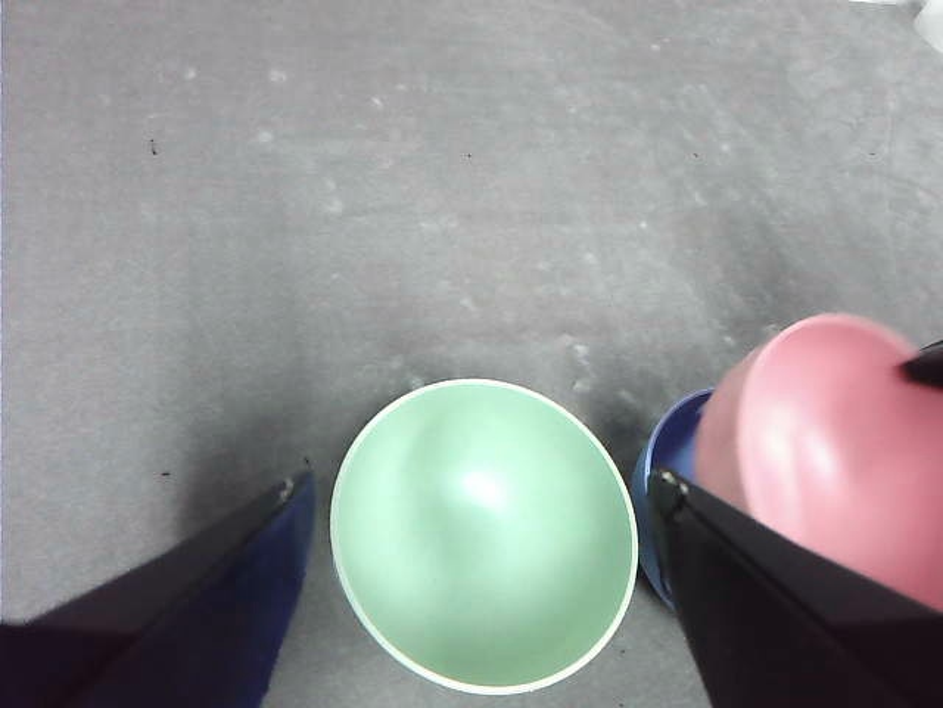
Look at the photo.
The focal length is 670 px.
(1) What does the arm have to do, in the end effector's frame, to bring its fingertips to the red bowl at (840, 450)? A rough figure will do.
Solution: 18 cm right / 10 cm down / 19 cm forward
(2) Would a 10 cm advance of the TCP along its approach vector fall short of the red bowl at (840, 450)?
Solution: Yes
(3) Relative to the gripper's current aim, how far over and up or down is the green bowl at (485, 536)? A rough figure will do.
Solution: 0 cm right / 16 cm down
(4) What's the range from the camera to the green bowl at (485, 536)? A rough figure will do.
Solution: 38 cm
